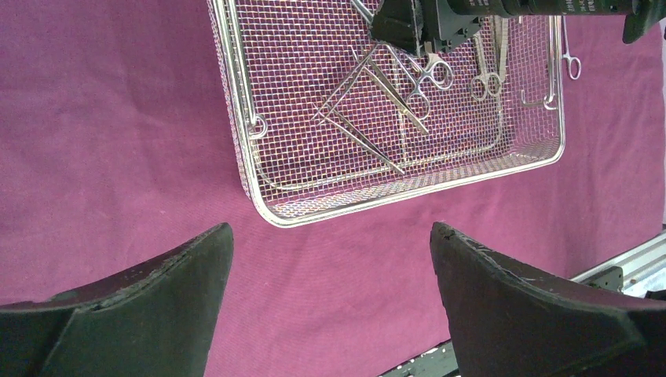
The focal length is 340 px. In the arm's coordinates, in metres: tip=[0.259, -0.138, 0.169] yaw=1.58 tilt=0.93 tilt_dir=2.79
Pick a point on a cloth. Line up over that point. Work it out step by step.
Cloth: pixel (121, 182)
Going straight down, the gripper lands at: (274, 212)
Error right in the image ~ -0.099 m
Error up in the image ~ 0.020 m
Image right, in the arm's axes = (cos(yaw), sin(yaw)) = (cos(1.58), sin(1.58)) = (-0.009, 1.000)
Image up, in the arm's axes = (-sin(yaw), cos(yaw)) = (-1.000, -0.009)
Move = error right * image right + error up * image up = -0.099 * (-0.009, 1.000) + 0.020 * (-1.000, -0.009) = (-0.019, -0.099) m
Goal = tip + move = (0.259, -0.138) + (-0.019, -0.099) = (0.240, -0.237) m
Distance to move = sqrt((-0.019)**2 + (-0.099)**2) = 0.101 m
Already lined up (within 0.02 m)? 0.101 >= 0.02, so no
